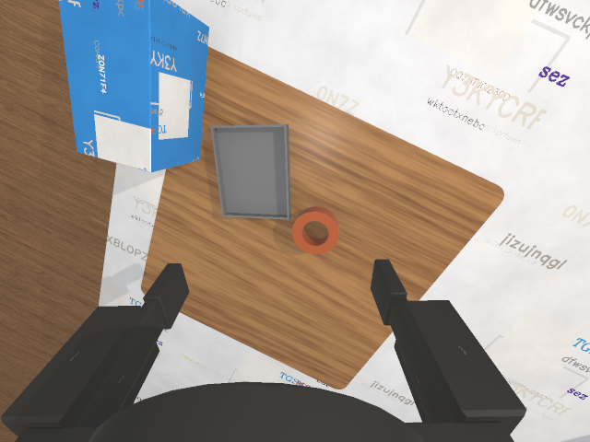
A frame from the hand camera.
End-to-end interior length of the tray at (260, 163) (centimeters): 10.4
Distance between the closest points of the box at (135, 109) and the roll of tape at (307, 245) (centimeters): 14.0
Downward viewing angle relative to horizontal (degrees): 66
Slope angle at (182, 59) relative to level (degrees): 90
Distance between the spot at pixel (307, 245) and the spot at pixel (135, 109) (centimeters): 21.8
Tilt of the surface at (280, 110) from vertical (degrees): 90
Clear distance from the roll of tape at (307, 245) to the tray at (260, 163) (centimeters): 0.7
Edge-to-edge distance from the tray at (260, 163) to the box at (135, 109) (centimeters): 1.6
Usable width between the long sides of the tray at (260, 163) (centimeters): 8.2
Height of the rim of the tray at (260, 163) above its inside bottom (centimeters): 1.0
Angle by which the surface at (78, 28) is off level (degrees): 0
